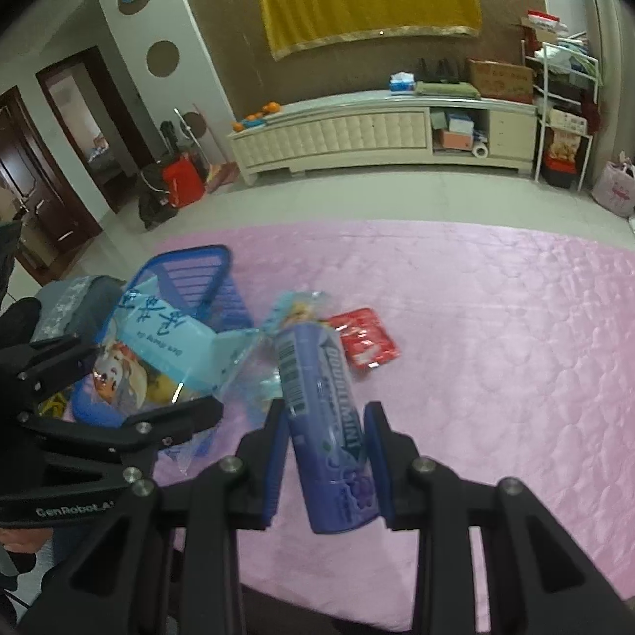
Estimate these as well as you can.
Looking through the camera, the red packet at (364, 340) is about 35.4 cm away.
Looking through the camera, the pink quilt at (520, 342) is about 30.4 cm away.
Looking through the camera, the purple mint tube is about 9.9 cm away.
Looking through the camera, the long cream cabinet is about 126.4 cm away.
Looking through the camera, the small pale-blue packet at (296, 310) is about 36.9 cm away.
The span of the purple mint tube from edge to edge is 2.5 cm.
A straight line from the pink quilt to the red packet at (364, 340) would be 19.5 cm long.
